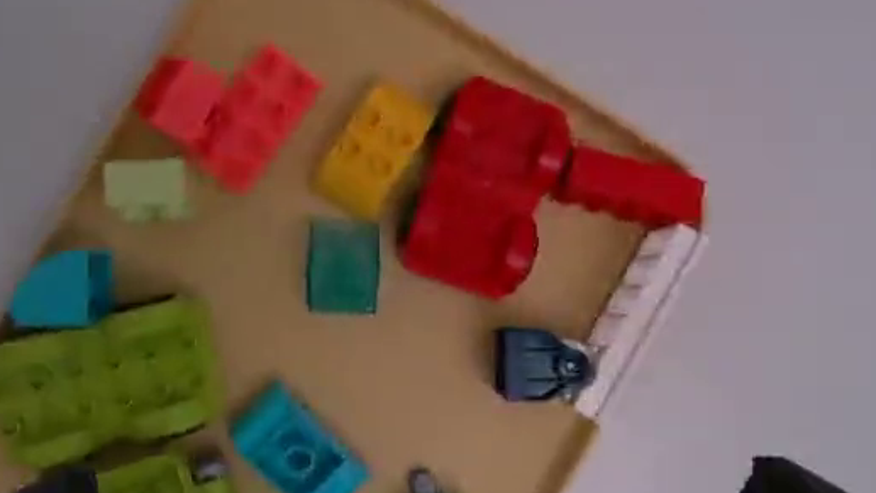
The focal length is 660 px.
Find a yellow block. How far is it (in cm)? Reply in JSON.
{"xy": [385, 131], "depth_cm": 30.3}
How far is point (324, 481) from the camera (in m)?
0.29
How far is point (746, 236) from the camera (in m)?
0.34
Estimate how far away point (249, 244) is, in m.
0.31
